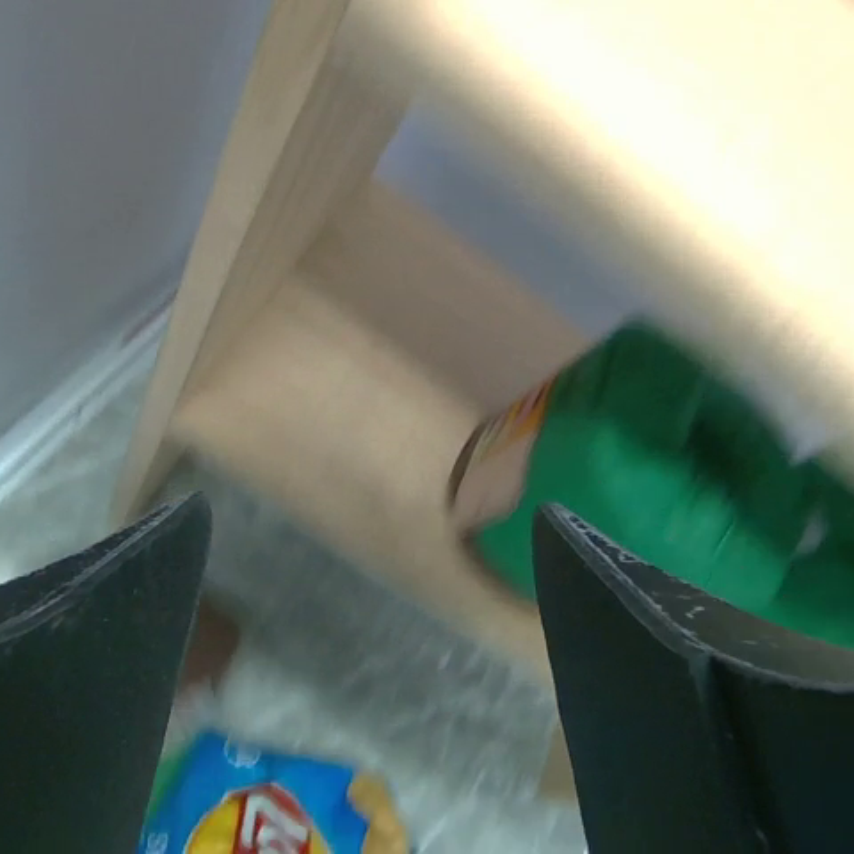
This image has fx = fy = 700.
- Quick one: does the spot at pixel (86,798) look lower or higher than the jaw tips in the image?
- lower
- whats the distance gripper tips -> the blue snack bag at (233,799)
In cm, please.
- approx 34.0 centimeters
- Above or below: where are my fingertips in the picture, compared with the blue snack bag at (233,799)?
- above
